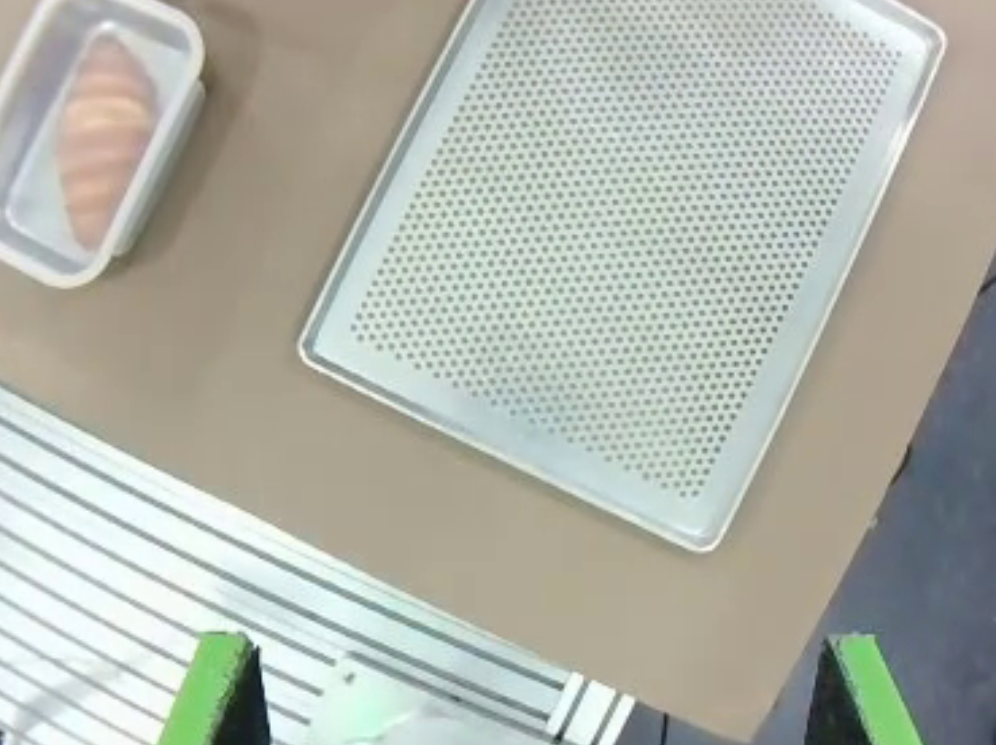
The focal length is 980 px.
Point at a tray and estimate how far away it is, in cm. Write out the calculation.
Location: (608, 233)
Edges: (425, 91), (835, 296)
Span in the image = √((835 - 425)² + (296 - 91)²) = 458 px
True span ≈ 30.7 cm
Distance = focal length × true span / span in the image = 980 × 30.7 / 458 = 65.7 cm
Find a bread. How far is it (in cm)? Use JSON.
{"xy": [112, 101], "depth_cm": 59.7}
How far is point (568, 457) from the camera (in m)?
0.64
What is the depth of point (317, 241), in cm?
63.1
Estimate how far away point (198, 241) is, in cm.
62.8
